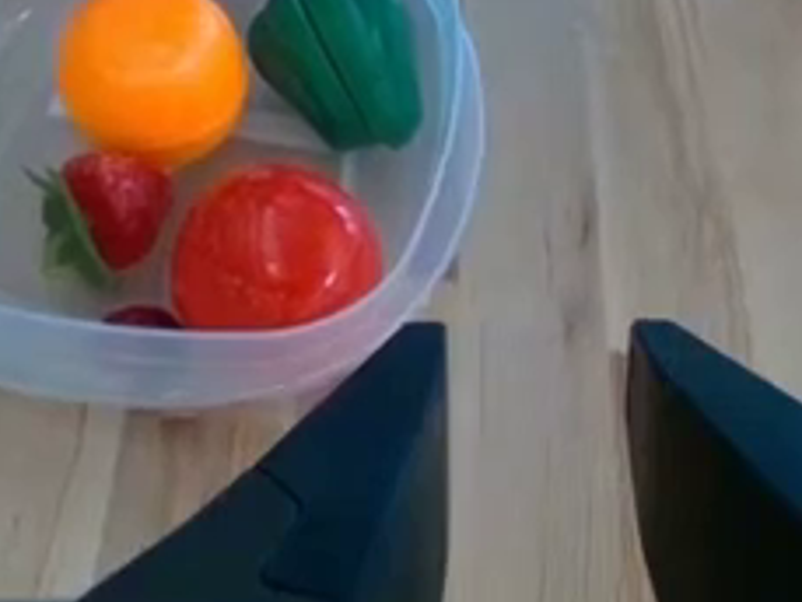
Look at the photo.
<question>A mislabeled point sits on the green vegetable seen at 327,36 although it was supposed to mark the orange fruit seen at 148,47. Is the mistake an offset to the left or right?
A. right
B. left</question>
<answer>A. right</answer>
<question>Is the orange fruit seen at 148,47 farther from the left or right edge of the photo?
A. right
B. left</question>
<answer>A. right</answer>
